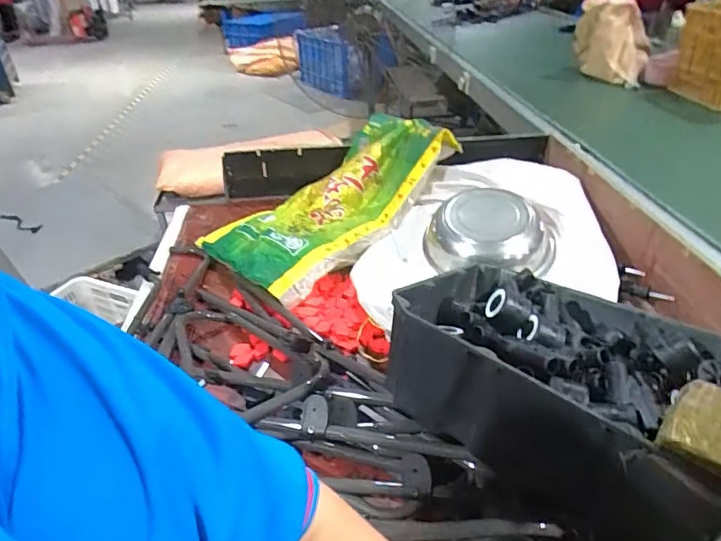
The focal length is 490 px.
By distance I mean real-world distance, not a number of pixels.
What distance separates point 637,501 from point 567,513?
0.379 feet

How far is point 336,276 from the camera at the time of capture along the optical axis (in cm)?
136.4

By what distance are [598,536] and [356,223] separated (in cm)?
103.0

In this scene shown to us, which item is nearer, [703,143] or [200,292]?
[200,292]

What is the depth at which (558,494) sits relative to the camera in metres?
0.649

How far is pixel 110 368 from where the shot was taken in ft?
0.745

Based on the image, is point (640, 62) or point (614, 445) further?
point (640, 62)

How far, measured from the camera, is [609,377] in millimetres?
686

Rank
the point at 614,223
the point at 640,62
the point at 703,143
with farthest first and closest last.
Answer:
the point at 640,62 → the point at 703,143 → the point at 614,223

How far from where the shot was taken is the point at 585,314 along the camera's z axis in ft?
3.328

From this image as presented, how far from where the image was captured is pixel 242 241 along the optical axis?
1.452m

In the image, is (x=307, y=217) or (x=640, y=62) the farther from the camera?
(x=640, y=62)

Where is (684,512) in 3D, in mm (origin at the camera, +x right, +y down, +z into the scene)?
(329, 247, 530)

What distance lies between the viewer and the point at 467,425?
2.212 ft

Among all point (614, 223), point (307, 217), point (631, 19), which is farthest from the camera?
point (631, 19)

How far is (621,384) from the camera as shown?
26.39 inches

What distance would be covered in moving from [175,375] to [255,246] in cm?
113.3

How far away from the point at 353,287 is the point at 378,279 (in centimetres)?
7.3

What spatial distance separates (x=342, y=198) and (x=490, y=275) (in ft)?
1.938

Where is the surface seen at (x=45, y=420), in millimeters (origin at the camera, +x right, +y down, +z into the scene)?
(-125, 60, 187)

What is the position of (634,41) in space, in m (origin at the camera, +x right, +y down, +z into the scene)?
(1.162, -0.980, 2.200)

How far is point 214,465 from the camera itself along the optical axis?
24.3 cm

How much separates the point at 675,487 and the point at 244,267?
1.032m
